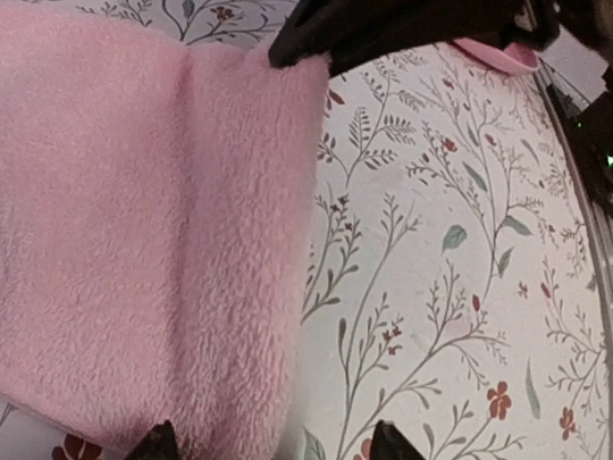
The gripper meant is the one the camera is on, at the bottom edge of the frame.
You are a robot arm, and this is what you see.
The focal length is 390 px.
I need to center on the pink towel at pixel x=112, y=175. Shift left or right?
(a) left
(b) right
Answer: a
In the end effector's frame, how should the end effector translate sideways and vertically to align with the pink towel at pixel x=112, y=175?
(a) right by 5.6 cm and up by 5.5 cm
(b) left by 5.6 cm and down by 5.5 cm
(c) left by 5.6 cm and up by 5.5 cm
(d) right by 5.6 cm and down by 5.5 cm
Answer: c
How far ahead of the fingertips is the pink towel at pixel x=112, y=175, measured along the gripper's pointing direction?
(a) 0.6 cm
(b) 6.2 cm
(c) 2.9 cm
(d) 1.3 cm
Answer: b
